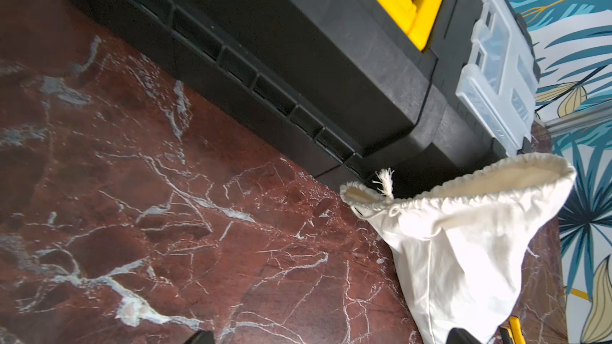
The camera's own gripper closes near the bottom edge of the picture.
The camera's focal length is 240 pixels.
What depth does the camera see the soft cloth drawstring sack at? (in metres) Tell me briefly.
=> 0.198 meters from the camera.
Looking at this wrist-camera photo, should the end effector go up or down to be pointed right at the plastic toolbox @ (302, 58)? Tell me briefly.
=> Should be up.
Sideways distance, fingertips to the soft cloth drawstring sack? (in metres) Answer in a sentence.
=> My estimate is 0.104 meters right.
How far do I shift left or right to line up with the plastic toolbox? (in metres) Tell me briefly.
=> Maybe 0.017 meters left.
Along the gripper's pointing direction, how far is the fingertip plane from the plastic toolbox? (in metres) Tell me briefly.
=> 0.112 meters in the pointing direction.
